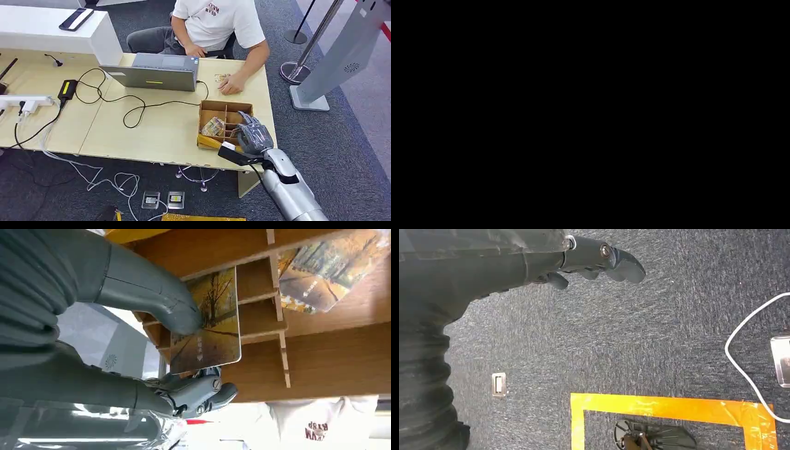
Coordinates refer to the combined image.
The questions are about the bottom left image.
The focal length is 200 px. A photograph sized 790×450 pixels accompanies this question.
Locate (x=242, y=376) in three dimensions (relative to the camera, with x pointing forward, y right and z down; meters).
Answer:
(0.227, 0.053, 0.040)

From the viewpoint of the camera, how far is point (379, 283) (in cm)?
16.6

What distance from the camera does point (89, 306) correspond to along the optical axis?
5.448 ft

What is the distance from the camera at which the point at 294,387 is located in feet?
0.662

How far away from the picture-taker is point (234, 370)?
0.764 ft

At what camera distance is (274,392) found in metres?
0.207

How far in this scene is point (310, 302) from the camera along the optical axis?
0.184 metres

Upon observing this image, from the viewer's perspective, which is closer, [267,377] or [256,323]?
[256,323]

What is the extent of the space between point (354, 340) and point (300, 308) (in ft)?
0.222

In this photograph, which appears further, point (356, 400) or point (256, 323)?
point (356, 400)

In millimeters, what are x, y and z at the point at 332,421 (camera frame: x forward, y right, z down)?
(726, 502, 296)

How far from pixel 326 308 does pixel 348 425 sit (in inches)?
30.57

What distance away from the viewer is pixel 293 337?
0.736 feet

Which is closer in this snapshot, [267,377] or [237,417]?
[267,377]

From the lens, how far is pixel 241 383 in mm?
224

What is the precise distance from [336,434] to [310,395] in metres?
0.712

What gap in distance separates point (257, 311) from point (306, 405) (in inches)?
28.09
